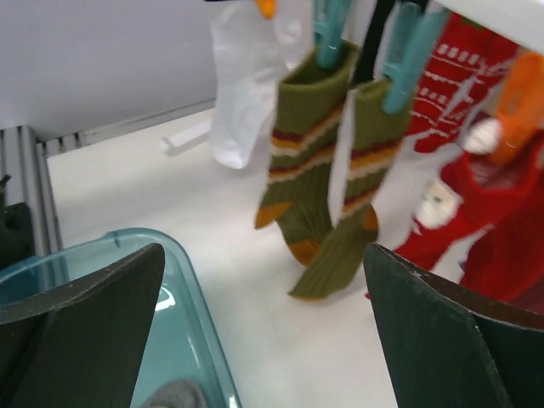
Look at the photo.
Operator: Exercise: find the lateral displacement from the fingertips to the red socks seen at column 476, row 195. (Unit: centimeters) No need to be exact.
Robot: Should be 12 cm right.
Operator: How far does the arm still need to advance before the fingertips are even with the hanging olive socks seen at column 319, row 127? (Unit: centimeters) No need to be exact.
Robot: 13 cm forward.
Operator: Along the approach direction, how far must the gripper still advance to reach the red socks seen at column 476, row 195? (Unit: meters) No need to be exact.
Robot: 0.05 m forward.
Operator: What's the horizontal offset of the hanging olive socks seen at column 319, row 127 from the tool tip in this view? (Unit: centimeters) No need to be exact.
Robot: I'd say 4 cm right.
